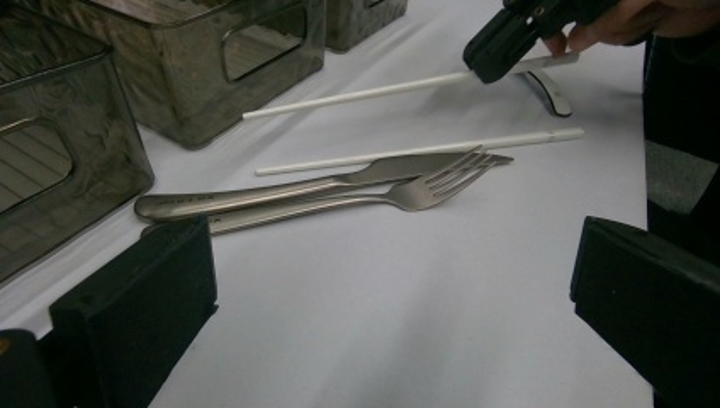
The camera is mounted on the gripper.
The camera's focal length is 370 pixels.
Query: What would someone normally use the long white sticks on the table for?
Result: Picking up food (chopsticks)
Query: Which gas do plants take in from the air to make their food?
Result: Carbon dioxide
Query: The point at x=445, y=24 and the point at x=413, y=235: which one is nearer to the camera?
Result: The point at x=413, y=235.
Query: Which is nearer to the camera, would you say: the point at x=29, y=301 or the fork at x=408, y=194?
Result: The point at x=29, y=301.
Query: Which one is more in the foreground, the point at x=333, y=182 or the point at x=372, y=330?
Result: The point at x=372, y=330.
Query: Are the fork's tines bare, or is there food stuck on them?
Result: Bare
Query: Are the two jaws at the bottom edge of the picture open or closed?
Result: Open
